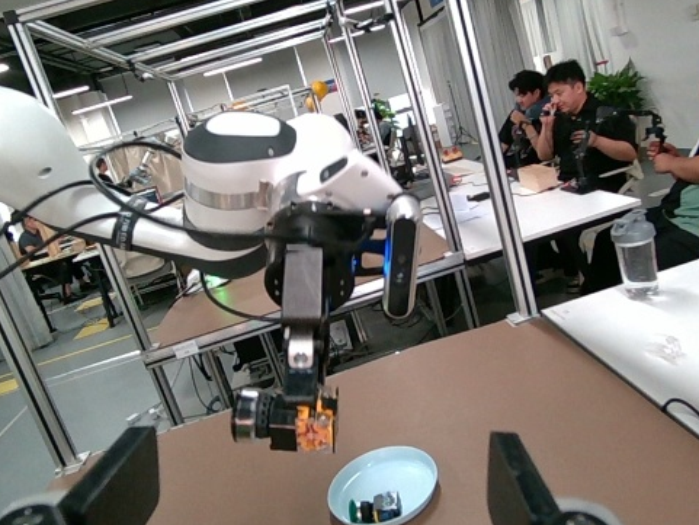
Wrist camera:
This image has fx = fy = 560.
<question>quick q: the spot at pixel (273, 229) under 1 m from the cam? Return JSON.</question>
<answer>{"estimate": true}</answer>
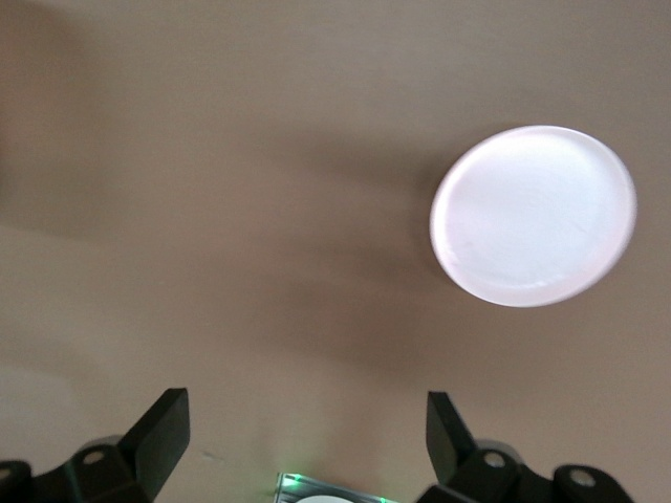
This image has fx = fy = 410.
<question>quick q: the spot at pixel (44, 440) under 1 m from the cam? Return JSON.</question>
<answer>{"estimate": true}</answer>
